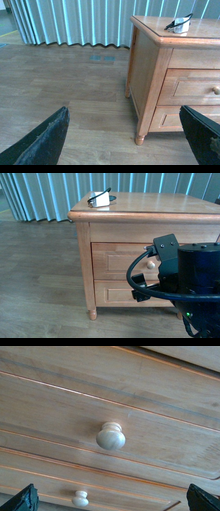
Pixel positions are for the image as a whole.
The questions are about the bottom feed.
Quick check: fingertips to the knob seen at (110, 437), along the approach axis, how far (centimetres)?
6.2 cm
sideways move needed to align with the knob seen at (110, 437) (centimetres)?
Right: 0.7 cm
